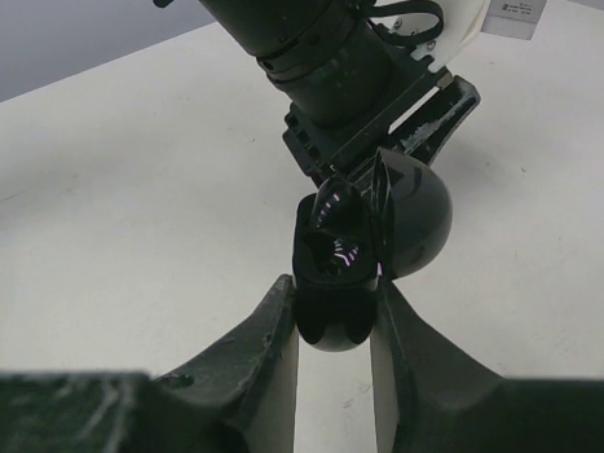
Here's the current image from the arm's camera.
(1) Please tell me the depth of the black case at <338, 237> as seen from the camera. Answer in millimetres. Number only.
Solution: 124
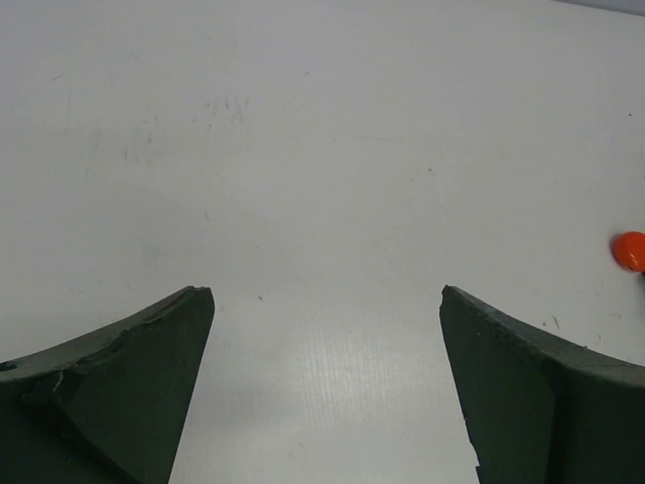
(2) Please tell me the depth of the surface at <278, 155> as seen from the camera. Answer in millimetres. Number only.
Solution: 404
